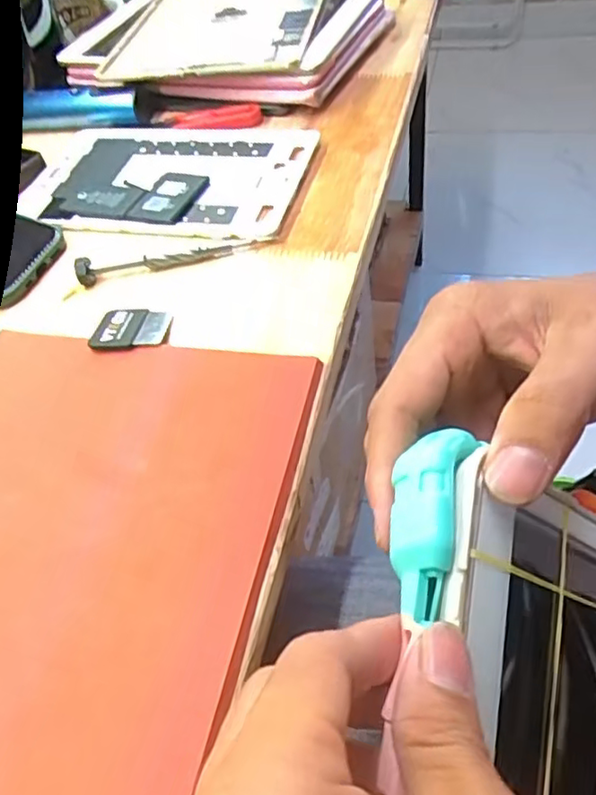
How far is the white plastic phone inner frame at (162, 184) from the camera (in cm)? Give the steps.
Opposite edges: (54, 186), (300, 184)
True size parallel to the image plane ~ 17.6 cm
Size in the image = sqrt((300 - 54)**2 + (186 - 184)**2) = 246 px
Focal length ~ 630 px
Distance = focal length * true size / size in the image = 630 * 17.6 / 246 = 45.1 cm
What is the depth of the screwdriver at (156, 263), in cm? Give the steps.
Opposite edges: (73, 264), (258, 246)
True size parallel to the image plane ~ 11.4 cm
Size in the image = sqrt((258 - 73)**2 + (264 - 246)**2) = 186 px
Distance = focal length * true size / size in the image = 630 * 11.4 / 186 = 38.6 cm
